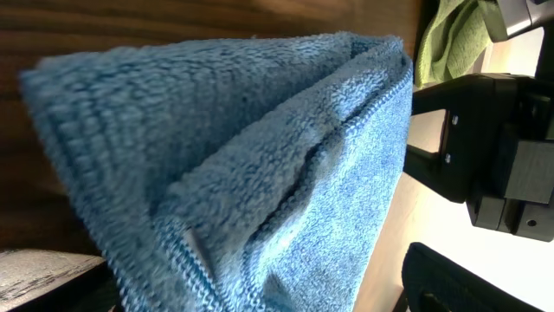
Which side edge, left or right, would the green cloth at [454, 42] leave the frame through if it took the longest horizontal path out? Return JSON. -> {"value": "left"}
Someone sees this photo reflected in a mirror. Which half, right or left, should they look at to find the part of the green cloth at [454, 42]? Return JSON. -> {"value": "left"}
